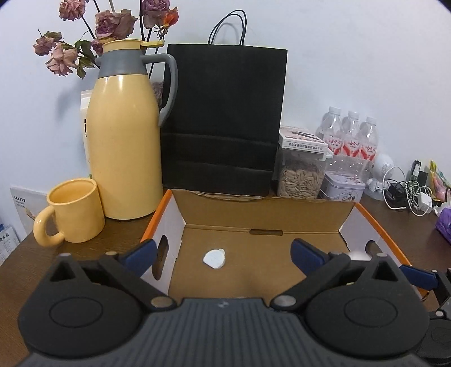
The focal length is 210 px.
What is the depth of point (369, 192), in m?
0.53
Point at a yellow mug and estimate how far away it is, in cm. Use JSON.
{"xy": [74, 201], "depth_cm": 25.1}
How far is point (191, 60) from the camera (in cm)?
37.5
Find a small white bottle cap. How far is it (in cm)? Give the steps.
Pixel: (215, 258)
Edges: (203, 259), (225, 258)
Size in the image = sqrt((225 - 203)^2 + (259 - 258)^2) = 22 px
Actual size: about 3.0 cm
Depth = focal length * actual size / size in the image = 210 * 3.0 / 22 = 28.6 cm
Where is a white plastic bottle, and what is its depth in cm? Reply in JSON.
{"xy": [329, 131], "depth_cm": 48.2}
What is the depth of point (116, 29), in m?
0.26
